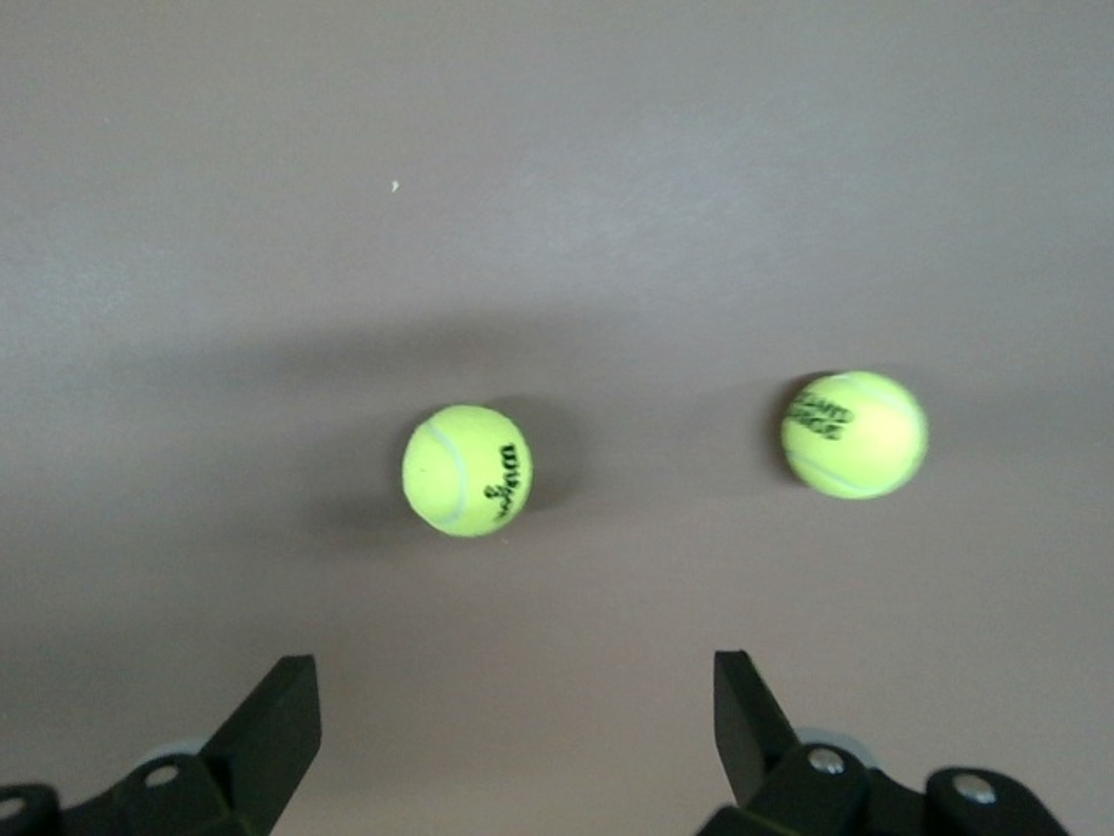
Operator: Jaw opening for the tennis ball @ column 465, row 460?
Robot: 6.4 centimeters
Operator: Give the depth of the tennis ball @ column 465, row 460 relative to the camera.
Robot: 32.6 centimeters
